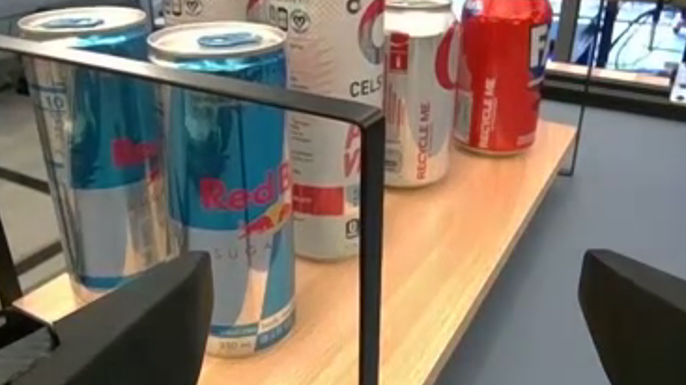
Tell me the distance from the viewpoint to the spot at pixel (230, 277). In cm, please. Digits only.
24.5
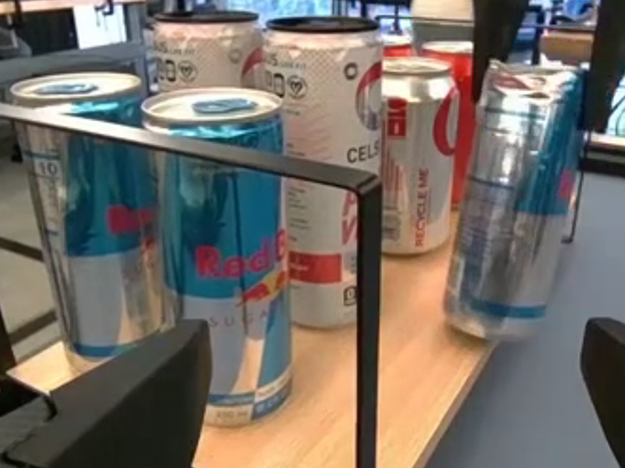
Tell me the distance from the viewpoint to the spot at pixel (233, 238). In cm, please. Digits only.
22.6
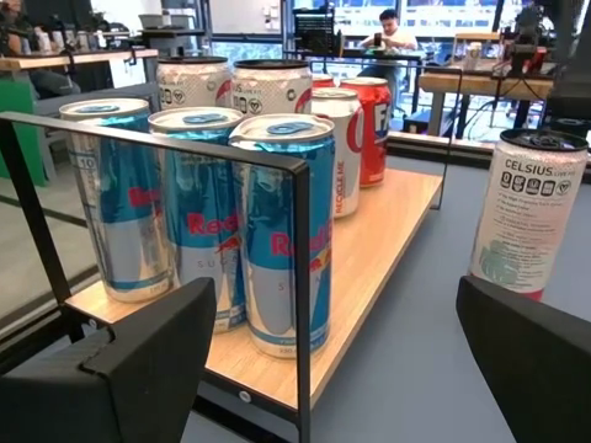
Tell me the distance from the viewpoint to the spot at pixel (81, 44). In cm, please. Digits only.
347.9
